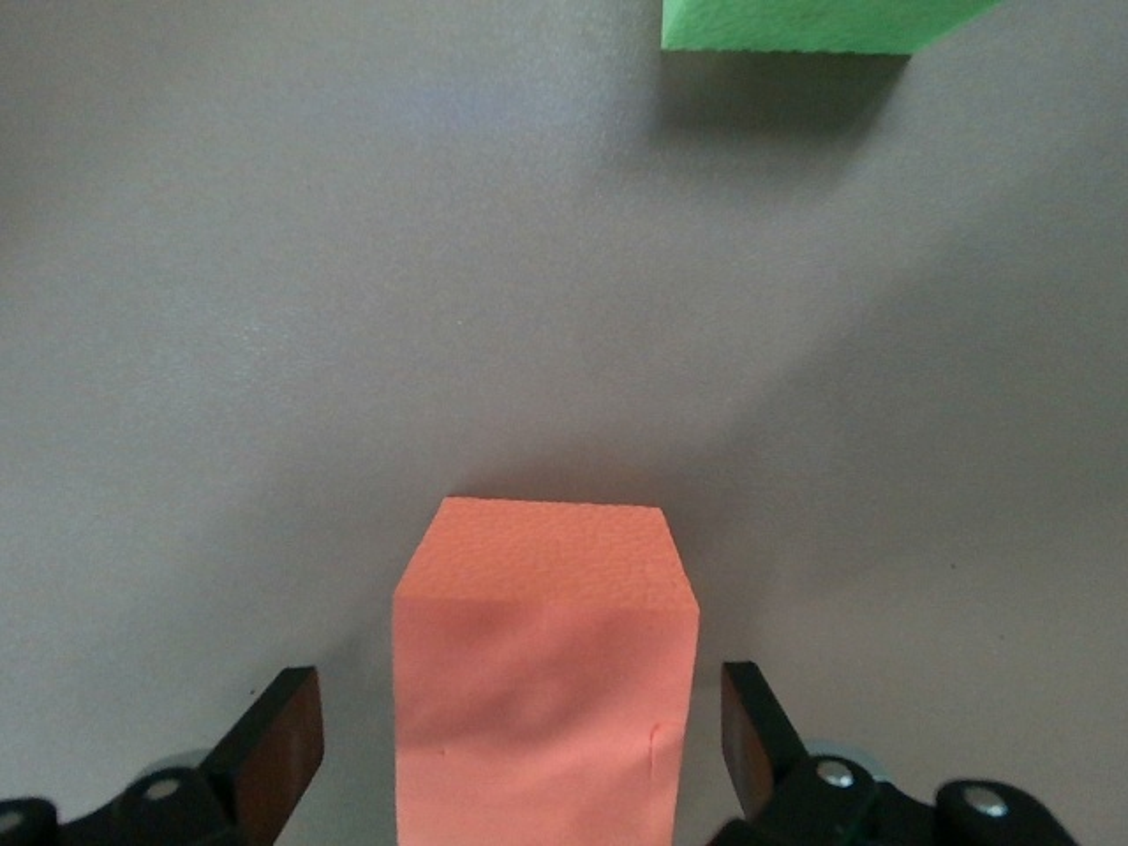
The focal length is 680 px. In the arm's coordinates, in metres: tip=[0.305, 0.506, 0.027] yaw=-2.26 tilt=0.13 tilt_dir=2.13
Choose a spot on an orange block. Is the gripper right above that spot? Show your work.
Orange block: pixel (538, 677)
Spot straight below the gripper: (523, 674)
Error right in the image ≈ 0.007 m
Error up in the image ≈ 0.024 m
Image right, in the arm's axes = (cos(yaw), sin(yaw)) = (cos(-2.26), sin(-2.26)) = (-0.636, -0.772)
Image up, in the arm's axes = (-sin(yaw), cos(yaw)) = (0.772, -0.636)
Move = error right × image right + error up × image up = 0.007 × (-0.636, -0.772) + 0.024 × (0.772, -0.636) = (0.014, -0.021) m
Goal = tip + move = (0.305, 0.506) + (0.014, -0.021) = (0.319, 0.485) m
Length of the move = √(0.014² + (-0.021)²) = 0.025 m
Lined up (within 0.02 m)? 0.025 ≥ 0.02, so no
